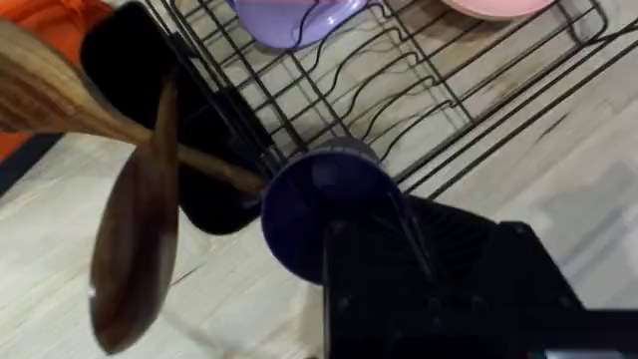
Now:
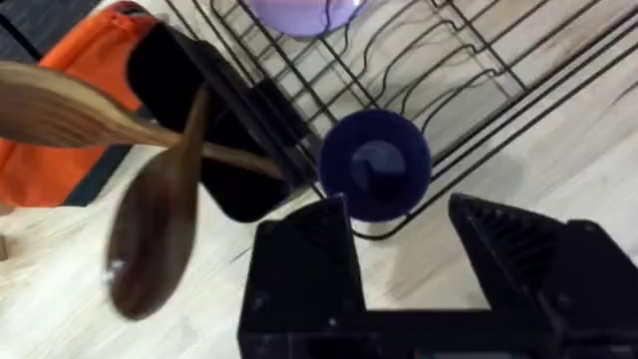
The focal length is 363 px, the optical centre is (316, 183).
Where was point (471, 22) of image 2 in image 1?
[428, 58]
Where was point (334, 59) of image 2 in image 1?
[301, 75]
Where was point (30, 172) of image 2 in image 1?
out of view
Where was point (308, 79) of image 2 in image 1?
[272, 92]
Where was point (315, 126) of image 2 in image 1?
[275, 140]
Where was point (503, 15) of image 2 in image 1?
[455, 55]
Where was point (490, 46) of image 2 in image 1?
[445, 81]
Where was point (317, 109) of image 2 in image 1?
[280, 123]
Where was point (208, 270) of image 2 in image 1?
hidden
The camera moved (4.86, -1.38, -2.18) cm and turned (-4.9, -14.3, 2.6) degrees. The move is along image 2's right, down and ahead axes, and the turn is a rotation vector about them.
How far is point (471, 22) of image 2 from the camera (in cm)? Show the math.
Same point in image 1: (428, 58)
Lens distortion: small
Without the rotation = (428, 58) rotated by (4.9, 14.3, -2.6) degrees = (537, -4)
Shift in x = 537 - 471 = 66 px
Pixels from centre = 537 - 316 = 221 px
Depth = (focal length · move right - pixels from centre · move ahead) / shift = (363 · 4.86 - 221 · (-2.18)) / 66 = (1764.18 - (-481.78)) / 66 = 2245.96 / 66 = 34.0 cm
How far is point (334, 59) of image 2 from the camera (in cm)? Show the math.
Same point in image 1: (301, 75)
Lens distortion: small
Without the rotation = (301, 75) rotated by (4.9, 14.3, -2.6) degrees = (388, 36)
Shift in x = 388 - 334 = 54 px
Pixels from centre = 388 - 316 = 72 px
Depth = (focal length · move right - pixels from centre · move ahead) / shift = (363 · 4.86 - 72 · (-2.18)) / 54 = (1764.18 - (-156.96)) / 54 = 1921.14 / 54 = 35.6 cm
